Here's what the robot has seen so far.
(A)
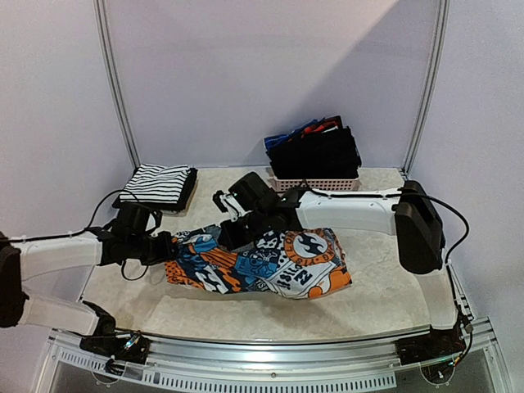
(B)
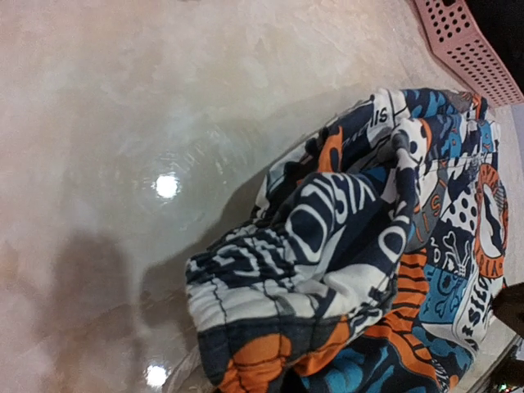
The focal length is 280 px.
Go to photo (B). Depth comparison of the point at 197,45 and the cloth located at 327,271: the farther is the point at 197,45.
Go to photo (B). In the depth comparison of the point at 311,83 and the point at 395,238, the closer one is the point at 395,238.
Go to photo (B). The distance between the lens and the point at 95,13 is 13.0 cm.
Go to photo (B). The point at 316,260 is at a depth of 8.2 cm.
